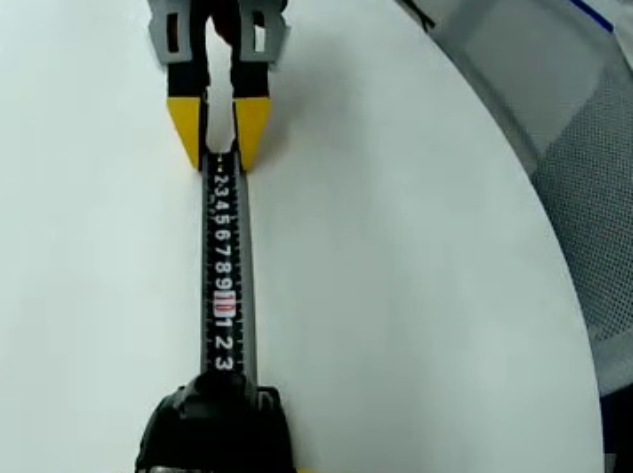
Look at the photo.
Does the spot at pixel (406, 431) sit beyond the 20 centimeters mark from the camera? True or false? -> false
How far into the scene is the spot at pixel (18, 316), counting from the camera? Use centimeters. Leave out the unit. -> 16.1
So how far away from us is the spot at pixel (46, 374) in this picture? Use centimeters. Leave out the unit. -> 14.8
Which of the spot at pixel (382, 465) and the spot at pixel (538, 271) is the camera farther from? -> spot at pixel (538, 271)
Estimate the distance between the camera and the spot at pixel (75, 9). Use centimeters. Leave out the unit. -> 41.7
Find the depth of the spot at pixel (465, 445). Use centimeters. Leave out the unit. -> 16.7
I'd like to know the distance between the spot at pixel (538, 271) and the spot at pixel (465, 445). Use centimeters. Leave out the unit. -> 13.8
